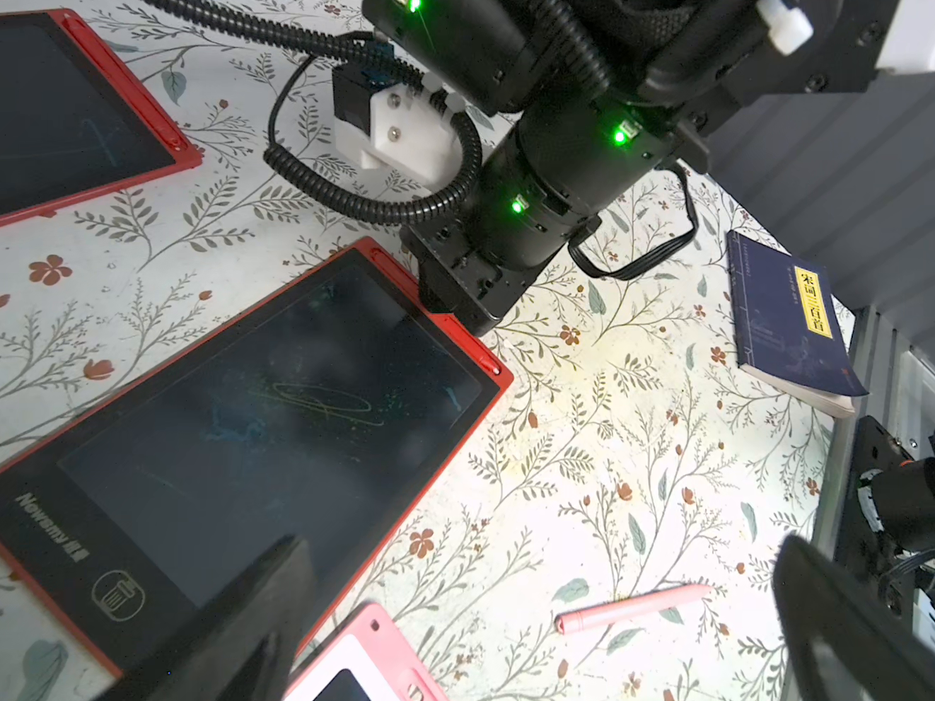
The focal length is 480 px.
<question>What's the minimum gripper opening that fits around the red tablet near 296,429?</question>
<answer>roughly 14.4 cm</answer>
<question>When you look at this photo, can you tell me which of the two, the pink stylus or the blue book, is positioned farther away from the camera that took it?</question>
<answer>the blue book</answer>
